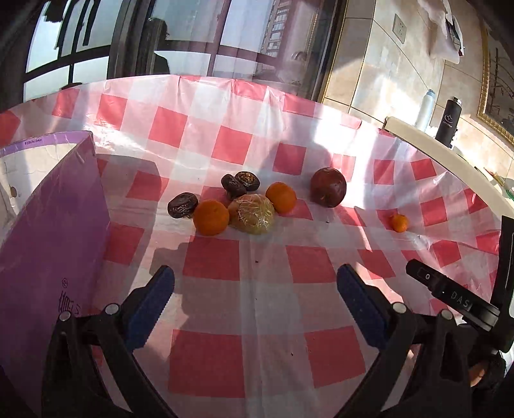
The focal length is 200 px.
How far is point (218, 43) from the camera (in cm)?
41.8
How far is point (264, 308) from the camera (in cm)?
16.4
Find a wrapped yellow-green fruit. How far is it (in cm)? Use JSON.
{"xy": [252, 214], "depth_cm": 23.2}
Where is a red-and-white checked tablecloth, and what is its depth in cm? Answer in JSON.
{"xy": [257, 305], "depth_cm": 16.5}
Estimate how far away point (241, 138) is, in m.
0.302
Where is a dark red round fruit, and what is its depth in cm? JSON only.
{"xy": [328, 186], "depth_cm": 30.0}
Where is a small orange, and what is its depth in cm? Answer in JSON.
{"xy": [399, 222], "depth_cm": 31.4}
